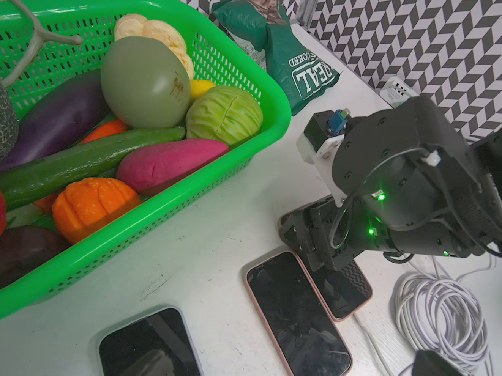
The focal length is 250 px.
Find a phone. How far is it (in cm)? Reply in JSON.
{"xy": [302, 331], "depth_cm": 28.6}
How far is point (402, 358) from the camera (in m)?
0.31
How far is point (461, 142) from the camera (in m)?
0.16
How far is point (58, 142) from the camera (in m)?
0.28
